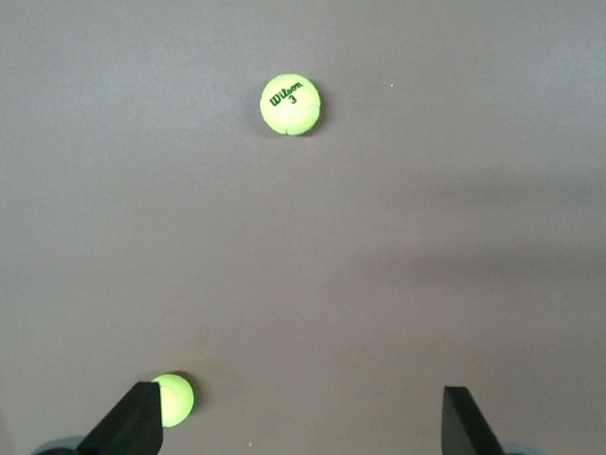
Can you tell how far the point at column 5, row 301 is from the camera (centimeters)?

67.5

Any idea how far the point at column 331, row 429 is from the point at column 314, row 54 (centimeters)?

50.4

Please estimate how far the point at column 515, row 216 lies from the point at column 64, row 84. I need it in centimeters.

58.8

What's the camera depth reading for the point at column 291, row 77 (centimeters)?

53.9

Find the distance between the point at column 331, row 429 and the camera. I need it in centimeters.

67.2

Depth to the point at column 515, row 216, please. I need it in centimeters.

59.1

